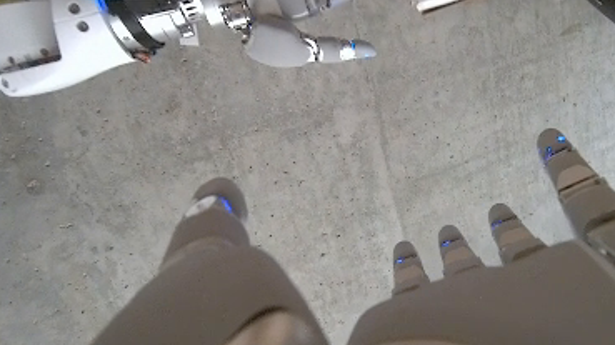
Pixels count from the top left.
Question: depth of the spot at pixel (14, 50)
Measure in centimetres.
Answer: Around 35.7 centimetres.

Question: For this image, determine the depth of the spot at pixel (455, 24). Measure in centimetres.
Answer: Around 86.6 centimetres.

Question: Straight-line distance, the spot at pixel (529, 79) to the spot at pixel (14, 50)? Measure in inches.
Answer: Around 43.0 inches.

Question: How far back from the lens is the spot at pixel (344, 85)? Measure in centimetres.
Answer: Around 82.0 centimetres.

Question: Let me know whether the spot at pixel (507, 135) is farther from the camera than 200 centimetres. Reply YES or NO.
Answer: NO.

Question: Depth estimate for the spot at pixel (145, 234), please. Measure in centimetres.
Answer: Around 83.0 centimetres.

